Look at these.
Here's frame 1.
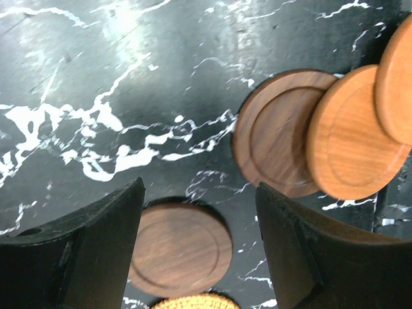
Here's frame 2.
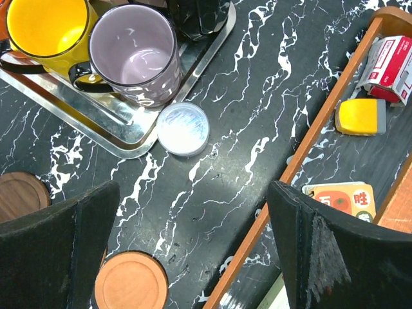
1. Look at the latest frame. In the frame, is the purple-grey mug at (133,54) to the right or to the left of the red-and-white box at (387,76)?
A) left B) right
A
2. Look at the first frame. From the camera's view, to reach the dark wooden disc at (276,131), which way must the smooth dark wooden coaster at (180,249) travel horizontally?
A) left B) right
B
